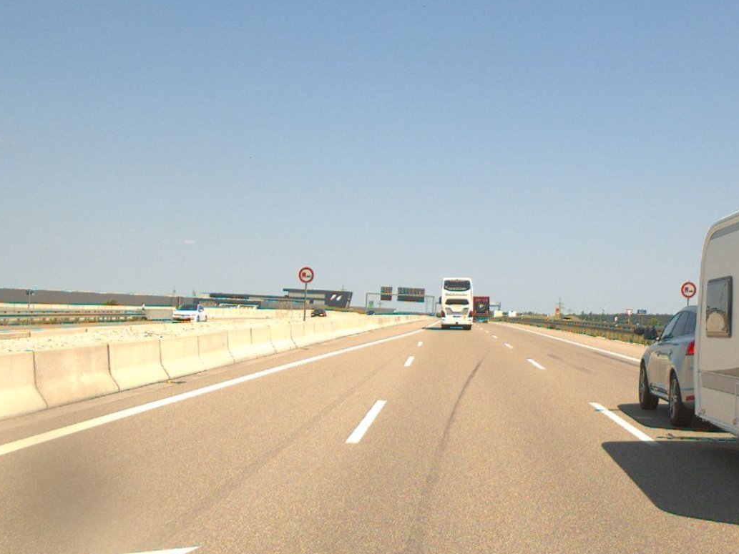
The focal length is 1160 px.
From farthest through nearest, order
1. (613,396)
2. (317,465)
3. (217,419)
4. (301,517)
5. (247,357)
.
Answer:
(247,357), (613,396), (217,419), (317,465), (301,517)

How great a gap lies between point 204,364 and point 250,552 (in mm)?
20530

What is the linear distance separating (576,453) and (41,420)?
7.16 m

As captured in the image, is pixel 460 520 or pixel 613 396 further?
pixel 613 396

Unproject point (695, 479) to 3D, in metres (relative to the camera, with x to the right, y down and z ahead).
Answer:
(3.02, 1.79, 10.43)

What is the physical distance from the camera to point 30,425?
14.6 m

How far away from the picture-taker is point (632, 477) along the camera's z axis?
413 inches

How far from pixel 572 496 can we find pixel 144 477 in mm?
3812

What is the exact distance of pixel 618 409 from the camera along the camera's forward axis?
17930mm

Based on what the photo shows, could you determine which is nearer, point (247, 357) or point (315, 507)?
point (315, 507)

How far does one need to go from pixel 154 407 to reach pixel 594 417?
644cm

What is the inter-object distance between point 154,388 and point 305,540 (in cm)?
1449

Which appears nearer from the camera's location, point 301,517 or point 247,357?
point 301,517

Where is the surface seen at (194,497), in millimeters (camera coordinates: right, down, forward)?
(-1399, 1687, 9425)

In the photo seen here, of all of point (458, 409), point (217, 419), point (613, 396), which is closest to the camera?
point (217, 419)

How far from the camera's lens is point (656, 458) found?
1187 centimetres

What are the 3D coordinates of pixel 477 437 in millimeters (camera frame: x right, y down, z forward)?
(1308, 1855, 13912)

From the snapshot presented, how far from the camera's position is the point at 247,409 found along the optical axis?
56.6 feet

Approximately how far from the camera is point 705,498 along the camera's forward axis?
931 cm

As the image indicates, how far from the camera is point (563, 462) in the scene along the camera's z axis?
11.5 meters

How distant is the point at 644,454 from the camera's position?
12.3 m

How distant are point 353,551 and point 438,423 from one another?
8.10 m

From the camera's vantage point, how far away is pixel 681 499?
9264mm
